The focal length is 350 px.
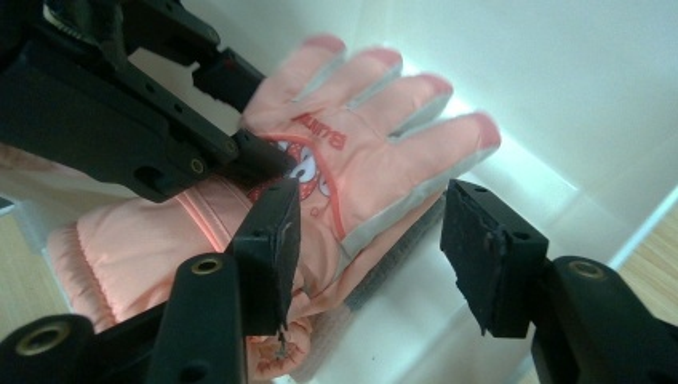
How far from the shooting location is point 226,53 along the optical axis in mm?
155

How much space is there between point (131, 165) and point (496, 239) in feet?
0.336

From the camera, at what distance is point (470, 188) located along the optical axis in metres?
0.095

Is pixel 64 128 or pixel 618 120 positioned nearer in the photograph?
pixel 64 128

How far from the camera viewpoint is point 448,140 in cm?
14.7

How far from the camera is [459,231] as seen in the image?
9.3 cm

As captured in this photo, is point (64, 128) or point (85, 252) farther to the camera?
point (85, 252)

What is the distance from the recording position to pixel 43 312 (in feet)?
0.793

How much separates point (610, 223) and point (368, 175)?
0.663 feet

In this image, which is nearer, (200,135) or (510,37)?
(200,135)

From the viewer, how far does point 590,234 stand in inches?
9.38

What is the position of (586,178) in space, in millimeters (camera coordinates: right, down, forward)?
(174, -9, 242)

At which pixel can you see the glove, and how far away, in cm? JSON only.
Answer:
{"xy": [360, 135], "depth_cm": 15.3}

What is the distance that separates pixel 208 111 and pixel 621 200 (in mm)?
291

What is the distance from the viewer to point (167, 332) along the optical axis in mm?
52

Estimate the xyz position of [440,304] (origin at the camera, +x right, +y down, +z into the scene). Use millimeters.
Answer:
(66, 73, 223)

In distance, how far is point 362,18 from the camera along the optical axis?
0.275 meters

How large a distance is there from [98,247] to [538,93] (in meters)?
0.255
